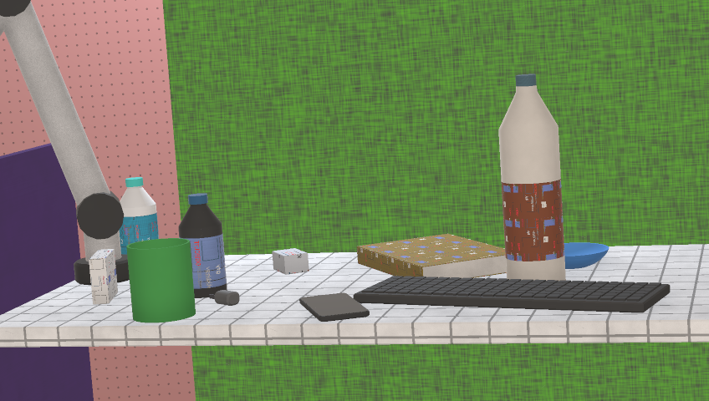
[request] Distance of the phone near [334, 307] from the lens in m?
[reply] Approximately 2.23 metres
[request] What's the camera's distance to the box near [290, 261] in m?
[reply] Approximately 2.55 metres
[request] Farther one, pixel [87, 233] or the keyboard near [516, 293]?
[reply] Pixel [87, 233]
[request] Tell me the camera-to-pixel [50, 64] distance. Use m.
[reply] Approximately 2.54 metres
